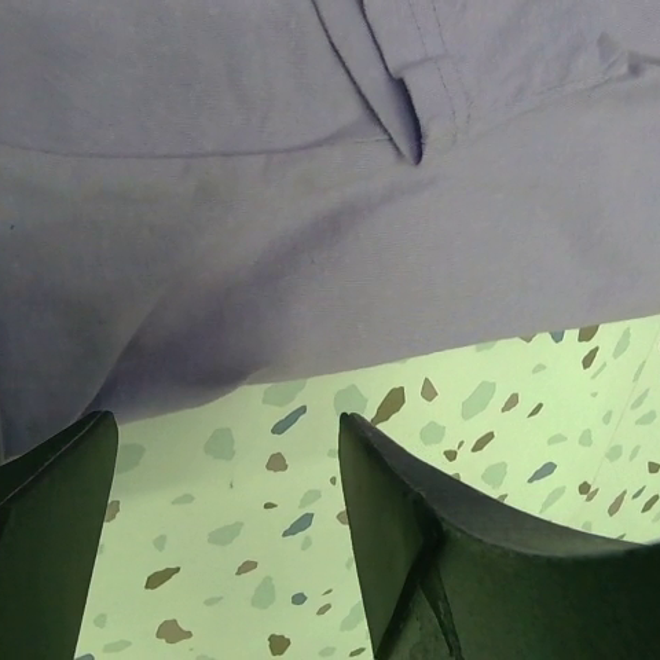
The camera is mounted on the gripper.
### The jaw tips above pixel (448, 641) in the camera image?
yes

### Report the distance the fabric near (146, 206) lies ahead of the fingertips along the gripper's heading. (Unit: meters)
about 0.048 m

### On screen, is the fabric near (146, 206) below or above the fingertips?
above

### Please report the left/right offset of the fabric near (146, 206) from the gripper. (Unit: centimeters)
left: 2.2 cm

